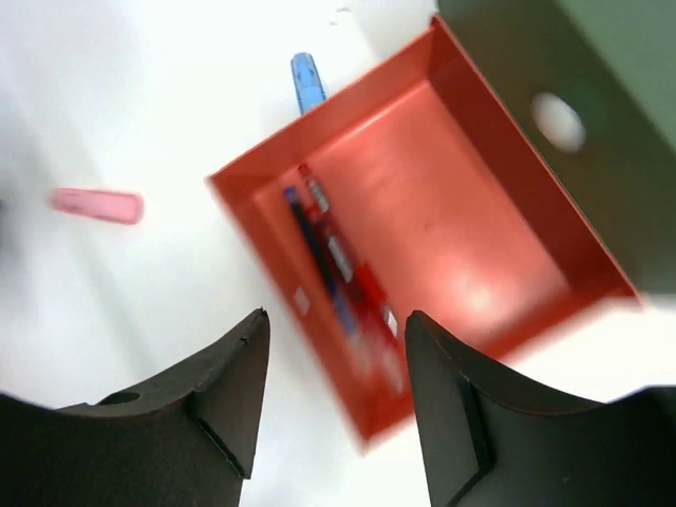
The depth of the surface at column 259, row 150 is 25 centimetres.
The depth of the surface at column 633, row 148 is 15 centimetres.
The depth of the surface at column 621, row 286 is 22 centimetres.
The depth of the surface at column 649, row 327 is 33 centimetres.
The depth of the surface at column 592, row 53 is 14 centimetres.
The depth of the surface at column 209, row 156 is 38 centimetres.
